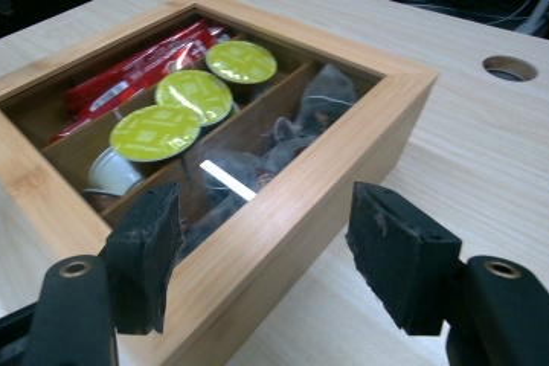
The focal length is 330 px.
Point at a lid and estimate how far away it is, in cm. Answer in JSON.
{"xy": [154, 133], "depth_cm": 19.3}
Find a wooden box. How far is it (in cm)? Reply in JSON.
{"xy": [232, 279], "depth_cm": 12.9}
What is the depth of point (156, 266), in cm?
7.8
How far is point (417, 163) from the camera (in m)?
0.274
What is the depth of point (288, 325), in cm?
19.9
